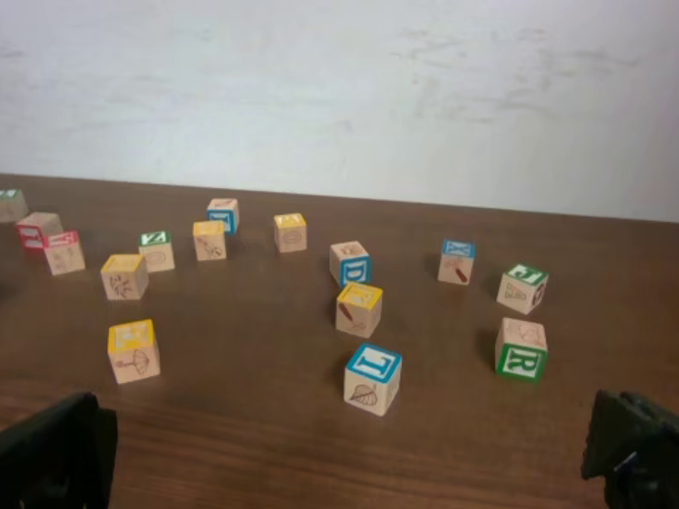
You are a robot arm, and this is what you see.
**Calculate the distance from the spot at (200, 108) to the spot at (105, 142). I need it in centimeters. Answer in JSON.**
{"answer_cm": 15.8}

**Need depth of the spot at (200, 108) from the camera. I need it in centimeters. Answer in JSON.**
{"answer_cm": 59.7}

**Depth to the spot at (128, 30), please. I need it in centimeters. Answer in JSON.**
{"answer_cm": 55.9}

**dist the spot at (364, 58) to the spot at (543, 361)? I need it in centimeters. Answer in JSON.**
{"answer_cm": 39.0}

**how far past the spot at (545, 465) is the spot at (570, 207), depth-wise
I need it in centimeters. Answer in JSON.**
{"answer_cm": 31.8}

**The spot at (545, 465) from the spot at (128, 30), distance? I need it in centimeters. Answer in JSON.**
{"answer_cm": 62.8}

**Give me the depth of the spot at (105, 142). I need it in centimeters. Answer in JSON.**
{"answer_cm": 63.9}

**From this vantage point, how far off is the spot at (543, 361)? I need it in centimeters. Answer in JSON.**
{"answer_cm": 33.7}

